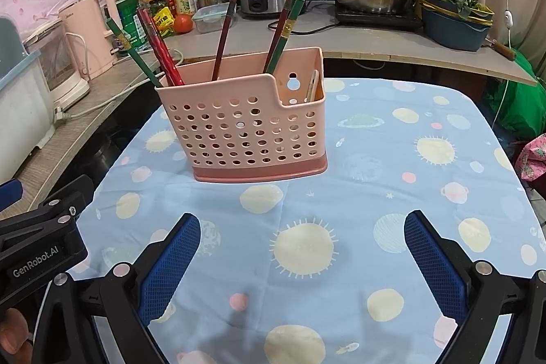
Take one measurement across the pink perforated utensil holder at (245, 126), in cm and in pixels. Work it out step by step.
Physical size ≈ 16.0 cm
Edge pixels: (237, 55), (252, 182)
Size in pixels = sqrt((252 - 237)^2 + (182 - 55)^2) = 128 px
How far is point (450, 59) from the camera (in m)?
0.545
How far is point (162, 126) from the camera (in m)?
0.436
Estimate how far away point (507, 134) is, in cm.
72.4
